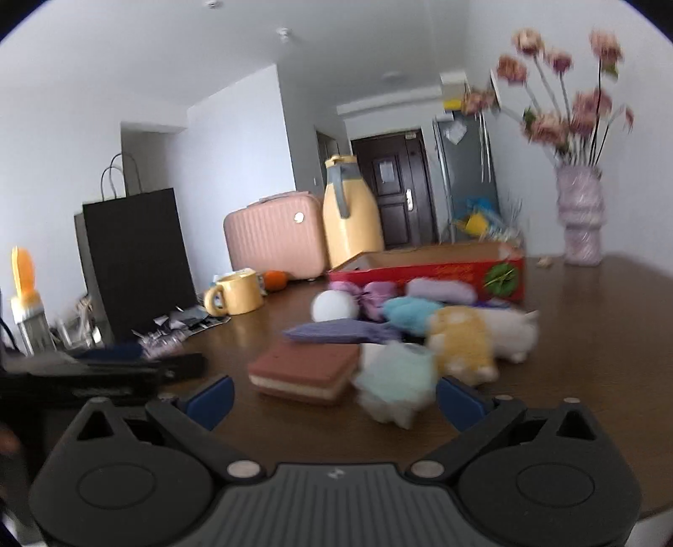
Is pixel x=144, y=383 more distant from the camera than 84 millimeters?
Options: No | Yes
Yes

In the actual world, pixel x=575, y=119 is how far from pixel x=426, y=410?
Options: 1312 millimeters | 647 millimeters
647 millimeters

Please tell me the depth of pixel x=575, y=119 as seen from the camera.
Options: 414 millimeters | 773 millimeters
414 millimeters

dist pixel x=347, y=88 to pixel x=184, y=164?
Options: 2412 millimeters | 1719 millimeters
2412 millimeters

